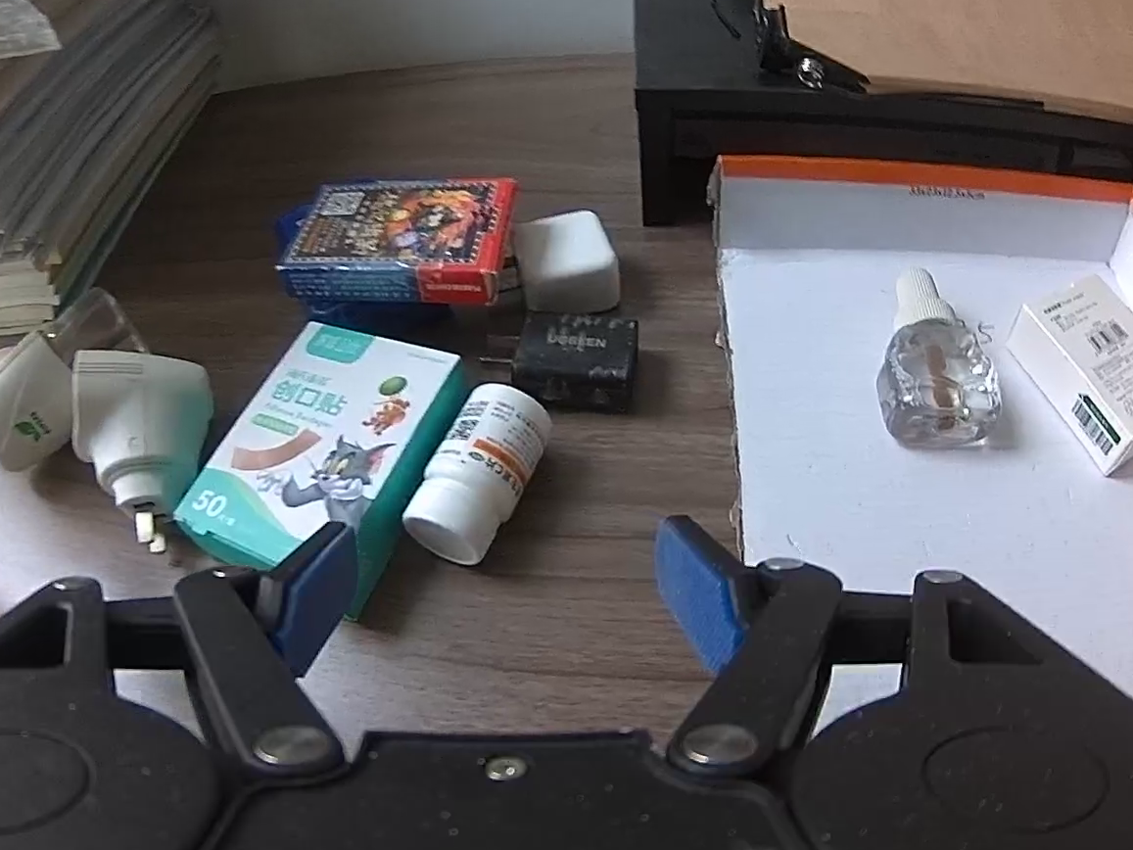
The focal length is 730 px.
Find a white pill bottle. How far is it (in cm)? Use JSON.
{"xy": [483, 471], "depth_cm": 23.0}
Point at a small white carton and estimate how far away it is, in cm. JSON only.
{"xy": [1103, 381], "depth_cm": 21.0}
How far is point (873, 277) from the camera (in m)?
0.297
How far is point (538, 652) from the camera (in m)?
0.216
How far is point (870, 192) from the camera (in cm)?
28.8
